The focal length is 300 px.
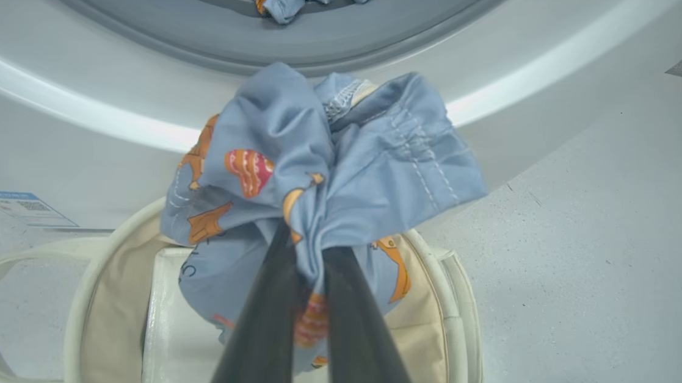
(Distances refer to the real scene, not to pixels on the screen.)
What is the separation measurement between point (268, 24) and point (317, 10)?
40 millimetres

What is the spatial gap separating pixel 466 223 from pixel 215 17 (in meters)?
0.536

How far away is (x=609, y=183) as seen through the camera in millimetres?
740

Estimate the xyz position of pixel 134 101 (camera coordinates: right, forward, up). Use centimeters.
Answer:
(-16.2, 21.8, 7.1)

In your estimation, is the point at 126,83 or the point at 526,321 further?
the point at 526,321

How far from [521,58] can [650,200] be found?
0.825 m

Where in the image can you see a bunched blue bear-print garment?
(322, 160)

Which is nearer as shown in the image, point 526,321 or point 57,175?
point 57,175

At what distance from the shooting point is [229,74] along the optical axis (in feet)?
0.692

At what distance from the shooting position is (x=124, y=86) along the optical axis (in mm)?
204

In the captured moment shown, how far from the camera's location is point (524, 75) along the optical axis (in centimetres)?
23.1

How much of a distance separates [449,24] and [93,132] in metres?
0.275

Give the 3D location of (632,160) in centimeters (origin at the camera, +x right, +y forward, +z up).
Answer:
(77.8, 80.9, 8.2)

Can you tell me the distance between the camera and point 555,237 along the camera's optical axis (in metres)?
0.623

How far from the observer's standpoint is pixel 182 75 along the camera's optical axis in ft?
0.676

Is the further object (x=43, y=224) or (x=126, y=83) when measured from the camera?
(x=43, y=224)

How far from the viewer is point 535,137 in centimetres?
29.4

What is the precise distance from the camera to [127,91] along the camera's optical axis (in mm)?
209
